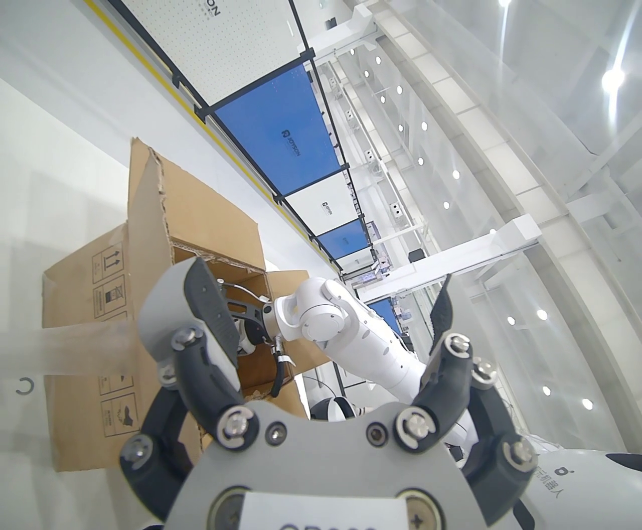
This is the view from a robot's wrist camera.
* **nearer the camera, the box located at [84, 301] or the surface at [232, 136]:** The box located at [84, 301]
* **the surface at [429, 493] or the surface at [313, 192] in front:** The surface at [429, 493]
* **measured distance the box located at [84, 301] to the surface at [391, 165]:** 24.5 feet
* **farther item, the surface at [390, 16] vs the surface at [513, 37]:** The surface at [390, 16]
* **distance between the surface at [513, 37] and the surface at [429, 493]:** 19.1 feet
* **the surface at [362, 14] depth estimate:** 16.9 feet
* **measured depth of the surface at [391, 165]:** 22.3 feet
